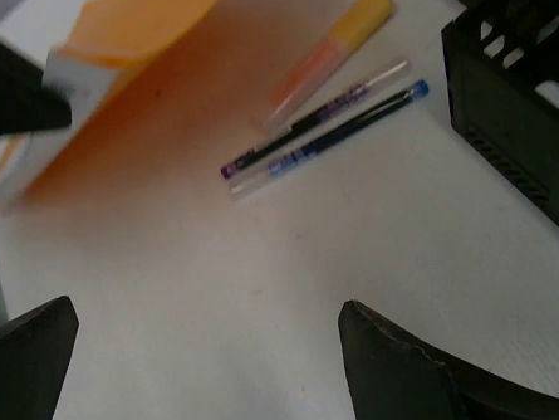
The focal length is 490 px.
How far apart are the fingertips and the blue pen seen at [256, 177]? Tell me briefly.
8.3 in in a straight line.
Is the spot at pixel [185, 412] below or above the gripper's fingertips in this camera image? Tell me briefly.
In the camera image, the spot at pixel [185, 412] is below the gripper's fingertips.
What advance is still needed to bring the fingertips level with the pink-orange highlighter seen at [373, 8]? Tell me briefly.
9.8 in from the fingertips.
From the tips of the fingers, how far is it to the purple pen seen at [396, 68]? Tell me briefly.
About 9.8 in.
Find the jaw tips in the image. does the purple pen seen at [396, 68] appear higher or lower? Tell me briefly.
The purple pen seen at [396, 68] is higher in the image.
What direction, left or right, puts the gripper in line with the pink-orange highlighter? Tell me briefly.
My answer: right.
